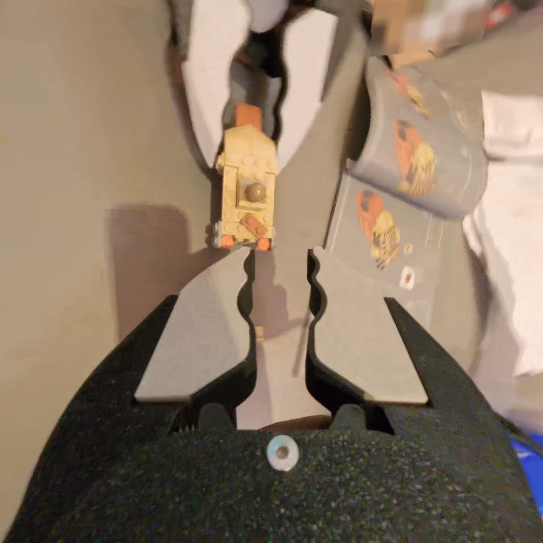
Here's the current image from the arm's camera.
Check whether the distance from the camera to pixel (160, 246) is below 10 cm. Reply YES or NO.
NO

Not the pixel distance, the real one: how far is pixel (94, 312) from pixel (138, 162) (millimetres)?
106

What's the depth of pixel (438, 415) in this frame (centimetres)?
5.9

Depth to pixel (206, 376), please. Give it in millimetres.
68

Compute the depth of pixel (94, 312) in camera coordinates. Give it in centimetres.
17.7

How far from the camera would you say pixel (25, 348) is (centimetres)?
16.6

